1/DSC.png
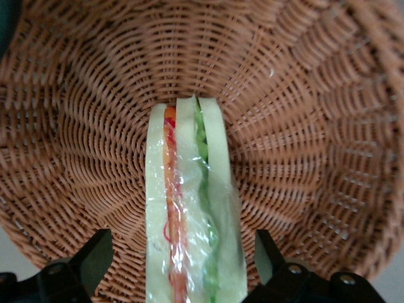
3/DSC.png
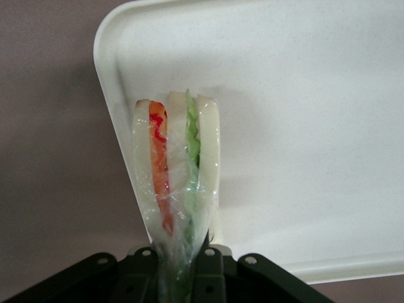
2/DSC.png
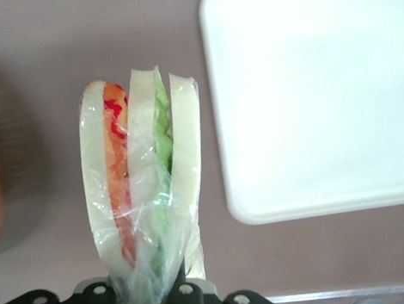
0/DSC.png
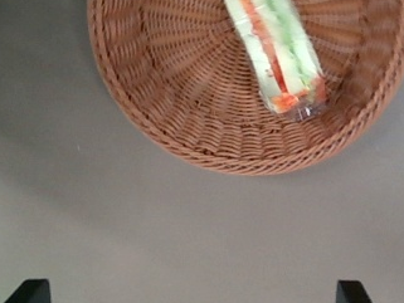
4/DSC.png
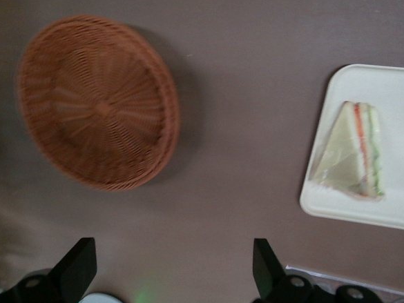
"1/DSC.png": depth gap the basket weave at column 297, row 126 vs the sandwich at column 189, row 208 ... 4.2 centimetres
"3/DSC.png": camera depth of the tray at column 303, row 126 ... 19.0 centimetres
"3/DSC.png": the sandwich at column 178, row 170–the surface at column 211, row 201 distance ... 2.4 centimetres
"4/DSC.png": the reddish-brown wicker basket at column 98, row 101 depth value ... 47.9 centimetres
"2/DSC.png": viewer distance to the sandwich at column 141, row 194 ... 12.7 centimetres
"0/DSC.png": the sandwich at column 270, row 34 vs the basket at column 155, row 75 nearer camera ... The sandwich
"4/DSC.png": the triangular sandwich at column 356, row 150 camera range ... 44.2 centimetres
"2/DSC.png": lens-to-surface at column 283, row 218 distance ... 40.0 centimetres
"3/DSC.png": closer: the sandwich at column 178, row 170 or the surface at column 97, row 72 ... The sandwich at column 178, row 170
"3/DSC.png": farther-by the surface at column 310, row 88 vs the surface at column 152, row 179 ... 4.6 centimetres
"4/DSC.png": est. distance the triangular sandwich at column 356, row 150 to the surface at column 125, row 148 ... 40.3 centimetres
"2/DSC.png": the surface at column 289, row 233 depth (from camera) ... 41.4 centimetres
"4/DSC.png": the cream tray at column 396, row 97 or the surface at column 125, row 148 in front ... The cream tray at column 396, row 97
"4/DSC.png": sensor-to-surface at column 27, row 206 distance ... 61.5 centimetres
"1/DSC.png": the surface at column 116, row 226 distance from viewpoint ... 22.6 centimetres
